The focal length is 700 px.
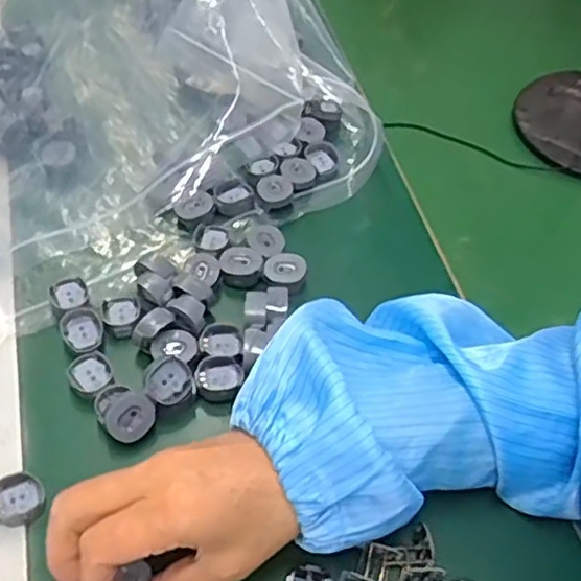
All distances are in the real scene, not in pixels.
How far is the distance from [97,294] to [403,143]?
121.2cm

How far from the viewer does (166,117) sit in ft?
1.915

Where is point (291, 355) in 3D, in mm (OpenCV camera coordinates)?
(0, 33, 344)

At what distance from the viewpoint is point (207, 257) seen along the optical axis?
1.561ft

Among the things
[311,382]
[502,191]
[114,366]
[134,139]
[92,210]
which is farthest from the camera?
[502,191]

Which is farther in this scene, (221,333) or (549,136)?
(549,136)

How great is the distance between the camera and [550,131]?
1646mm

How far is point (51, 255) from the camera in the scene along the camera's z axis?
48.7 cm

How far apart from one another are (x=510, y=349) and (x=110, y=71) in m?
0.426

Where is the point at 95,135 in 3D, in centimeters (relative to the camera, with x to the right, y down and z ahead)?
(-15.4, -12.1, 55.5)

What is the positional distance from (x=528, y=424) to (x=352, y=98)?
28.5 centimetres

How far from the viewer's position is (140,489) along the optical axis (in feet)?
1.030

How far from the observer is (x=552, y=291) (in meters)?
1.572

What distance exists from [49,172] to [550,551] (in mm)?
418

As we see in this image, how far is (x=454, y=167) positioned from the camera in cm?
155.4

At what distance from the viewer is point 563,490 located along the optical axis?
0.373 metres

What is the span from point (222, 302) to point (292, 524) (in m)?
0.187

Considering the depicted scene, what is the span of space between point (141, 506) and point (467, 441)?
0.546 feet

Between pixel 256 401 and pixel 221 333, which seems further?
pixel 221 333

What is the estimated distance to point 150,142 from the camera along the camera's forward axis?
56.0 centimetres

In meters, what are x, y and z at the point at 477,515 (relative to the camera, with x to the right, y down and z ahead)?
(0.106, 0.129, 0.396)

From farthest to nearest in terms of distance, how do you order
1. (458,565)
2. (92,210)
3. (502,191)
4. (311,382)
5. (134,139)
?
(502,191) → (134,139) → (92,210) → (458,565) → (311,382)

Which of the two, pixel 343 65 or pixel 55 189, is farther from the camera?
pixel 343 65
